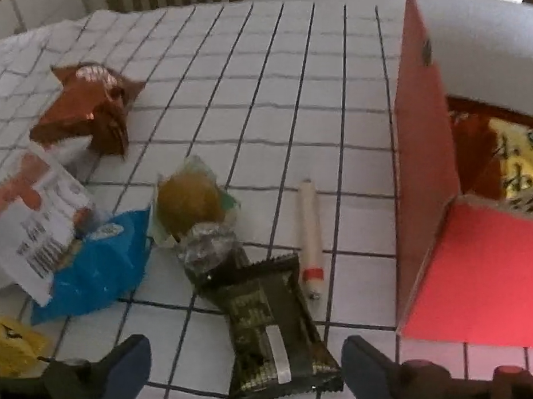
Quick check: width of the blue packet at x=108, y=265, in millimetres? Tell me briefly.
The blue packet at x=108, y=265 is approximately 35 millimetres in width.
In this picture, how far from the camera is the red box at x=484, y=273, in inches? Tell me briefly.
The camera is separated from the red box at x=484, y=273 by 5.8 inches.
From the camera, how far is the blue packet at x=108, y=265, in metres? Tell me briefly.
From the lens, the blue packet at x=108, y=265 is about 0.225 metres away.
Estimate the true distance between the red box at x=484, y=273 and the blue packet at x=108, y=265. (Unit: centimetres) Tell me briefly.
From the red box at x=484, y=273 to the blue packet at x=108, y=265 it is 18.5 centimetres.
